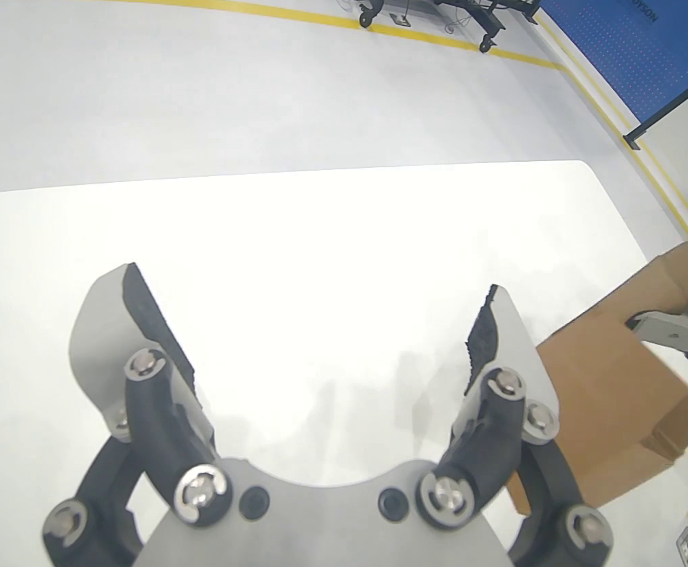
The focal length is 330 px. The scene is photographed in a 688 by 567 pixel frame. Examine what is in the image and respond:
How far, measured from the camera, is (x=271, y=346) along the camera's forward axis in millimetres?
292

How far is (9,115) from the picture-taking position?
0.859m

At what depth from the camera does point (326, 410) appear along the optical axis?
0.291 meters

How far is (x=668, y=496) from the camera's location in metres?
0.435

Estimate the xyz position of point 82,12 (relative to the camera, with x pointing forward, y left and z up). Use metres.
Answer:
(1.107, 1.028, 1.068)

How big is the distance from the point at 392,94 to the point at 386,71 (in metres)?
0.190

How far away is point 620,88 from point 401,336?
136.15 inches

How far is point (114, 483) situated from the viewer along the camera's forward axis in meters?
0.076

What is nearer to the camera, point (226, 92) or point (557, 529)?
point (557, 529)

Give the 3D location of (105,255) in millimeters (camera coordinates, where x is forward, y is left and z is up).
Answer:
(257, 200, 23)

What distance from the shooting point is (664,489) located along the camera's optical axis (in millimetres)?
437

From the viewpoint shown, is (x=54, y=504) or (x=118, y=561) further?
(x=54, y=504)

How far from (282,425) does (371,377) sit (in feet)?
0.316

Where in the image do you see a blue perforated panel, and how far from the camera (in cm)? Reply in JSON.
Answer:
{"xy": [661, 4], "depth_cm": 210.8}

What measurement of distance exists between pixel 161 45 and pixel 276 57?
479 mm

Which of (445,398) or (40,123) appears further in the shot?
(40,123)

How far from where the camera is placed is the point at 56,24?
41.02 inches

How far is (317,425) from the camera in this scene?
0.284 metres
